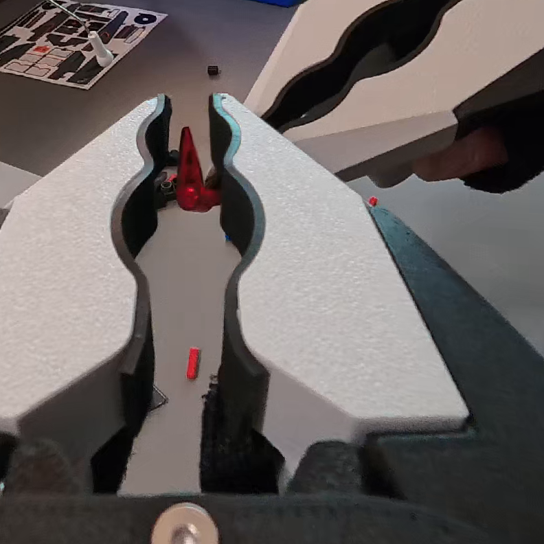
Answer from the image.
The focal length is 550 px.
The depth at the spot at [413, 332] is three inches.
The spot at [270, 349] is at a depth of three inches.
Comparing the spot at [304, 210] and the spot at [158, 311], the smaller distance from the camera belongs to the spot at [304, 210].
